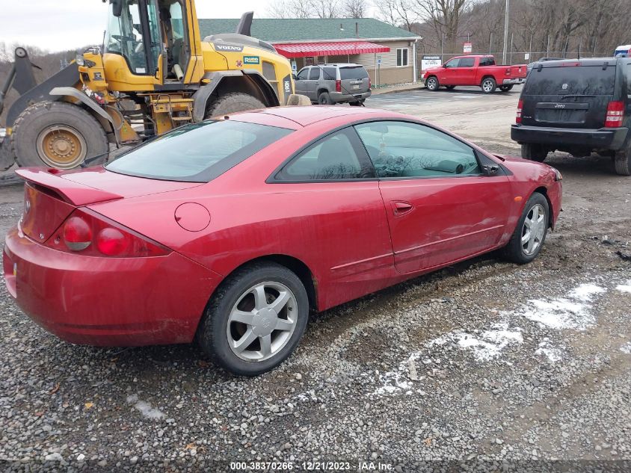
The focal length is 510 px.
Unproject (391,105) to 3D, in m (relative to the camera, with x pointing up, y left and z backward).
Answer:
(6.36, -3.69, -24.54)

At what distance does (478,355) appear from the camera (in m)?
3.26

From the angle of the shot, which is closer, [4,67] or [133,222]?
[133,222]

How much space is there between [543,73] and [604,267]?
193 inches

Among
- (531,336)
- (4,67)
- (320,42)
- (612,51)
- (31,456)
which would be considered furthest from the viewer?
(612,51)

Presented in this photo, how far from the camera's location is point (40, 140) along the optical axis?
7831mm

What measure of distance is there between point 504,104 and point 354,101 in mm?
6629

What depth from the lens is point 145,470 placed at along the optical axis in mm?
2335

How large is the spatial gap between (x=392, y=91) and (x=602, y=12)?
25182mm

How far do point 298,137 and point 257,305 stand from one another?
1.10 metres

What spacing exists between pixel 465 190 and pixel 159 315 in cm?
255

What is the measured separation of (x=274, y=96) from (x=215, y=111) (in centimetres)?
153

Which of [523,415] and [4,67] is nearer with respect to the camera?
[523,415]

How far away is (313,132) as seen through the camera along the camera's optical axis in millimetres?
3305

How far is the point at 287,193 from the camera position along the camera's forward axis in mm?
3033

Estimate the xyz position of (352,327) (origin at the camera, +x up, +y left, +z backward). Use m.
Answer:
(-0.65, -0.27, -3.62)

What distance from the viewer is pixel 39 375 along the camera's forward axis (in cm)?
303

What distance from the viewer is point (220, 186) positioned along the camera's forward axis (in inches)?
112

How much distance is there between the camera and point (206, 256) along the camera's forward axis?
2641 millimetres

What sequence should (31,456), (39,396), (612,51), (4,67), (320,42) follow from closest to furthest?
1. (31,456)
2. (39,396)
3. (4,67)
4. (320,42)
5. (612,51)

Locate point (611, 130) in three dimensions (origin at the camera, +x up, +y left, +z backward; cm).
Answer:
(163, -453, -773)

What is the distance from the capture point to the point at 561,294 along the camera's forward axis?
163 inches

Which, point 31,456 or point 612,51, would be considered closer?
point 31,456
